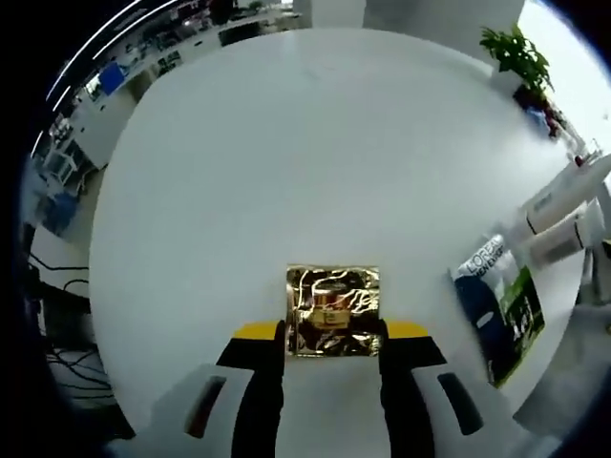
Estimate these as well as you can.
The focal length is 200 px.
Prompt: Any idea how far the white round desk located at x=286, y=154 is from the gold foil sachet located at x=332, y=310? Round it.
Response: 15 centimeters

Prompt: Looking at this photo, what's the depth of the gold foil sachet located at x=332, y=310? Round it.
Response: 13 centimeters

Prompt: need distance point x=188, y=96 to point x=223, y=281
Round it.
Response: 38 centimeters

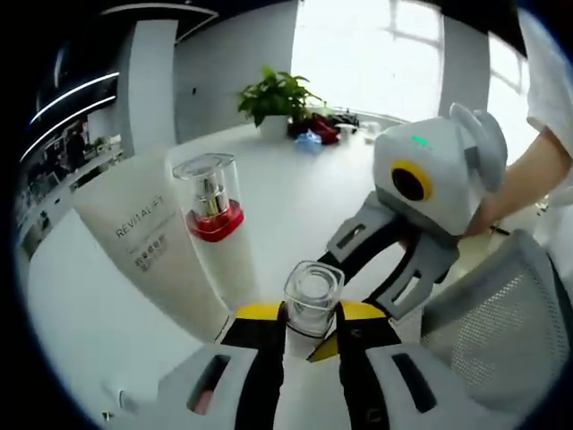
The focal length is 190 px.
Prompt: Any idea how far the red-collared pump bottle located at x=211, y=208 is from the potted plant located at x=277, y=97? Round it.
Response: 74 centimeters

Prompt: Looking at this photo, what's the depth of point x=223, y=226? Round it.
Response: 12 centimeters

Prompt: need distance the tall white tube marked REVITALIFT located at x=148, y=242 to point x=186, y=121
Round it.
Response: 344 centimeters

